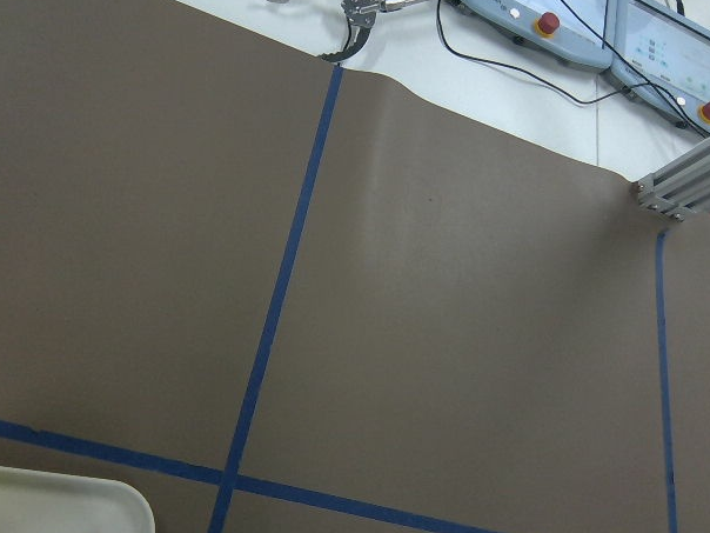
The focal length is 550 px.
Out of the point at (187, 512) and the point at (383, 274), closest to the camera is the point at (187, 512).
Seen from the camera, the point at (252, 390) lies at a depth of 0.42 metres.
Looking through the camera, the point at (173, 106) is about 0.48 metres away.
